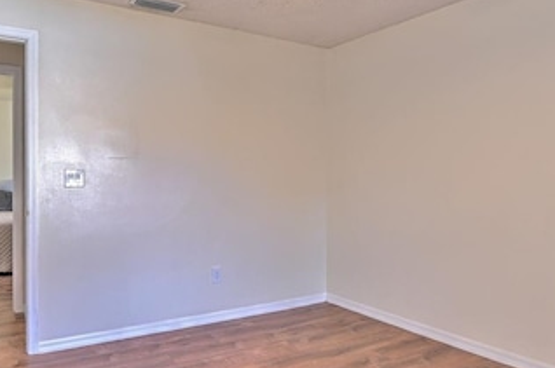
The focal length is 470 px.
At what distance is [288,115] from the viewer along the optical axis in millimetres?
4054

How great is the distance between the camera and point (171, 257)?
3.45 meters

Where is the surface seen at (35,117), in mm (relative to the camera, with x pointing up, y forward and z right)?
(413, 2922, -1525)

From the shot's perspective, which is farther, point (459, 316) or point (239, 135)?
point (239, 135)

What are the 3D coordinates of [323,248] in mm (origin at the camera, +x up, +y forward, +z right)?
(-596, 4261, 418)

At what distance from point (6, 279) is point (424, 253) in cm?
438

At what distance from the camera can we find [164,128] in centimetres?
341

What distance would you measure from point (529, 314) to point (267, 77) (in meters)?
2.56

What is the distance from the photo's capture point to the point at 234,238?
3.75 metres

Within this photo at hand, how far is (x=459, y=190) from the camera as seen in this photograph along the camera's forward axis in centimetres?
315

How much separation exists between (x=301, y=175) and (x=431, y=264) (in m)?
1.36

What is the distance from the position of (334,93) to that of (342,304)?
1.87m

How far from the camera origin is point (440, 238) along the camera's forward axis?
3266mm

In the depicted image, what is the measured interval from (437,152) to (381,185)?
0.58m

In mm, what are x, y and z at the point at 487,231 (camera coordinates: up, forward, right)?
(-303, 2981, 1328)

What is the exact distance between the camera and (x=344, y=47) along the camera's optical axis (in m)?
4.09

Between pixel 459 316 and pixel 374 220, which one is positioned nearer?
pixel 459 316

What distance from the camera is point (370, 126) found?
12.6 ft

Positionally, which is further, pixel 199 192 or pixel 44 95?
pixel 199 192

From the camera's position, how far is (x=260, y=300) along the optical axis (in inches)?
153

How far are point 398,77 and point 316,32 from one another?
751mm
